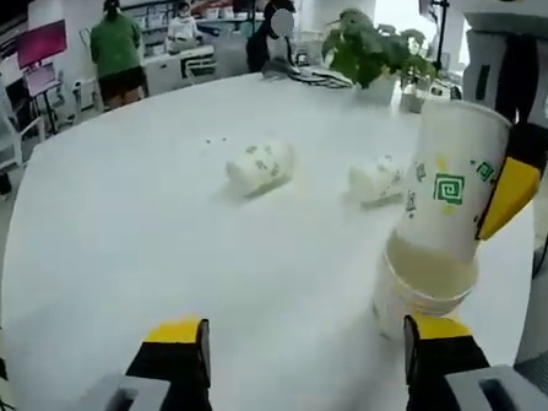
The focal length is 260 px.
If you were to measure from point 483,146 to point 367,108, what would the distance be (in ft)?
2.266

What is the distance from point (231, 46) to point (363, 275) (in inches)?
81.49

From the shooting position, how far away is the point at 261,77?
1.051m

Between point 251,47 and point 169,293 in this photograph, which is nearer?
point 169,293

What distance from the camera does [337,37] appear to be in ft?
2.256

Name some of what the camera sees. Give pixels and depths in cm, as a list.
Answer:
- green logo (448,194): 11.4 cm
- upright cup (413,296): 14.0 cm
- white table (150,238): 31.0 cm
- potted plant (370,47): 61.9 cm

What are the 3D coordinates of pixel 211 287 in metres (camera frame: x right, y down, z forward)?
(-0.066, 0.085, 0.256)

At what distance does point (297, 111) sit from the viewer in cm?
67.4

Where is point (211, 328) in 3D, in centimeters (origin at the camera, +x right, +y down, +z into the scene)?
(-6.1, 11.4, 22.0)

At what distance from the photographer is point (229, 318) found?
228 millimetres

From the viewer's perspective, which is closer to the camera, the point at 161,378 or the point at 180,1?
the point at 161,378

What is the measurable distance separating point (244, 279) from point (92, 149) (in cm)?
56.7

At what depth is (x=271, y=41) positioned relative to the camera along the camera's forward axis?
1503mm

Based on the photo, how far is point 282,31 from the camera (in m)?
1.468

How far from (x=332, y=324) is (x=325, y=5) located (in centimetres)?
703.4

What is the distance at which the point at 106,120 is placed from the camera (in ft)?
2.348

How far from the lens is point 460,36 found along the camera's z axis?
126.17 inches

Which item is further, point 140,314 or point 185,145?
point 185,145
